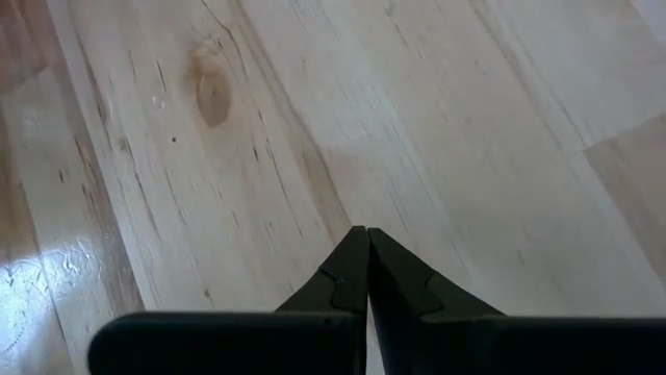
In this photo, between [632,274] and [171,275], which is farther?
[171,275]

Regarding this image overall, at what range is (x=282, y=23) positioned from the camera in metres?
0.139

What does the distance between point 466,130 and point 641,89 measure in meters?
0.055

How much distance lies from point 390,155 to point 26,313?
0.180 metres

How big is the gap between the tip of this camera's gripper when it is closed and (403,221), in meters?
0.020

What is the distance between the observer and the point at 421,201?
0.120 metres

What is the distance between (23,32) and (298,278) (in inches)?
7.50

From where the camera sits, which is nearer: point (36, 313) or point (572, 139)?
point (572, 139)

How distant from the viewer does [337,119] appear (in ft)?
0.425

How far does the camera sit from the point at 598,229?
0.349 ft

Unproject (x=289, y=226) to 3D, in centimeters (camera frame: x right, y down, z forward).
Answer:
(-1.7, 1.4, 13.0)

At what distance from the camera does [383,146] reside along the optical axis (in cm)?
12.5

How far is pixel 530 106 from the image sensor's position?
0.376 ft

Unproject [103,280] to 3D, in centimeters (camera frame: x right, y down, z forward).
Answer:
(-10.2, 4.0, 14.7)

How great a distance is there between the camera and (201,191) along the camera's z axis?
14.0 centimetres

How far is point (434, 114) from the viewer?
12.2 centimetres

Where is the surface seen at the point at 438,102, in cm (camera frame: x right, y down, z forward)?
(3.7, -3.2, 12.2)

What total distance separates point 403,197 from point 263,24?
9.2 centimetres

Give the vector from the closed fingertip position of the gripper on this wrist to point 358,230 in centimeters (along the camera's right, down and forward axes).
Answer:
(-0.3, -0.7, -0.7)

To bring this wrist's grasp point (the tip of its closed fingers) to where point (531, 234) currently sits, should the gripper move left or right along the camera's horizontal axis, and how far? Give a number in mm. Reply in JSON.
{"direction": "right", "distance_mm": 55}

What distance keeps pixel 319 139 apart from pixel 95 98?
0.113 meters

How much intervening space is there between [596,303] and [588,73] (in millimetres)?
75

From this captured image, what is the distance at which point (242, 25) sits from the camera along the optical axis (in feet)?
0.469

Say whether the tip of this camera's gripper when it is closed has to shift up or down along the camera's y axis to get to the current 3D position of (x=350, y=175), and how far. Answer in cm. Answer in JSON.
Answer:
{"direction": "up", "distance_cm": 2.5}

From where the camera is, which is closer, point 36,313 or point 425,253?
point 425,253
